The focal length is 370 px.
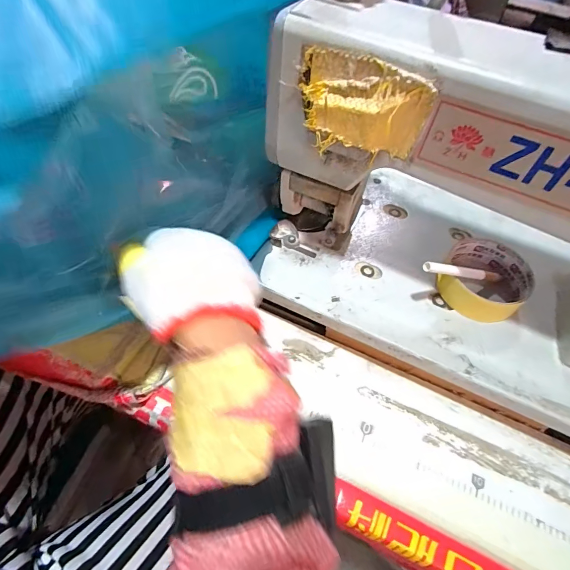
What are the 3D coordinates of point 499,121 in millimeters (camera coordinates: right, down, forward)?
(129, -98, 222)

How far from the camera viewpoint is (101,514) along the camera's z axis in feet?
1.345

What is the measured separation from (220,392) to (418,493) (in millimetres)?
215

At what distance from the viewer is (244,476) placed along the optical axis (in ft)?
0.610

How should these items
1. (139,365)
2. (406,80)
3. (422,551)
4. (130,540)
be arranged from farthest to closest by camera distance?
1. (130,540)
2. (139,365)
3. (422,551)
4. (406,80)

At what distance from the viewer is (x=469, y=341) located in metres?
0.335

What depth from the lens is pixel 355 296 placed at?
0.355 metres

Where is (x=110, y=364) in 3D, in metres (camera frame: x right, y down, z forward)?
(-0.157, 0.071, 0.333)

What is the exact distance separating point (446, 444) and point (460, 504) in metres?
0.047

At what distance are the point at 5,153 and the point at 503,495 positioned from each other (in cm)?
41.9

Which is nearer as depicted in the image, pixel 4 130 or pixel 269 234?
pixel 4 130

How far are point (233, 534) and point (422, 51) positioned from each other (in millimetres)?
283

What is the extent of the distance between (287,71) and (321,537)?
0.291 meters

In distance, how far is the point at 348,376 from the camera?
363 mm

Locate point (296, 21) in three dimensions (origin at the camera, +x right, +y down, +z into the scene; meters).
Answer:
(0.007, -0.169, 0.236)

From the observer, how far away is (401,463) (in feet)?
1.046

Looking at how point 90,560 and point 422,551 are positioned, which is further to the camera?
point 90,560

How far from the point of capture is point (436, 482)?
0.313 metres

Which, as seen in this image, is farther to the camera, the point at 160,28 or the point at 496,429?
the point at 496,429

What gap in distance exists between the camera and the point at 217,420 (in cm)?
19.4

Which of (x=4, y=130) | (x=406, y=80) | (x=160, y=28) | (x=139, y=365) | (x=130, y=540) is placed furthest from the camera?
(x=130, y=540)

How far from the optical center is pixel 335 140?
0.263 m

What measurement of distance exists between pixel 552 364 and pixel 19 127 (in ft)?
1.366
